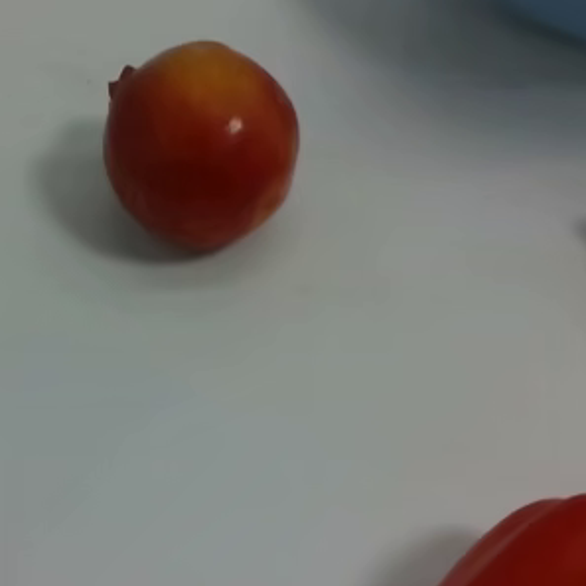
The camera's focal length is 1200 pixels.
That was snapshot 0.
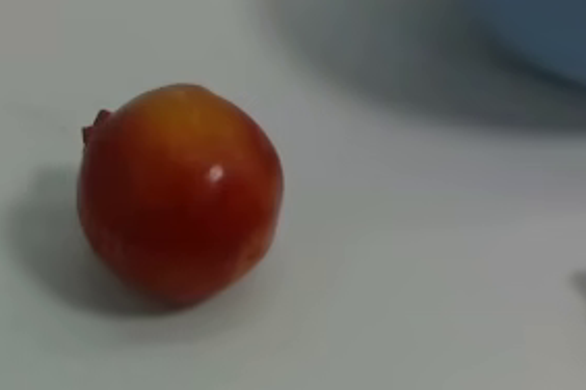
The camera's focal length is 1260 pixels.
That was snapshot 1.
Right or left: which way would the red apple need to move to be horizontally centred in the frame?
Right
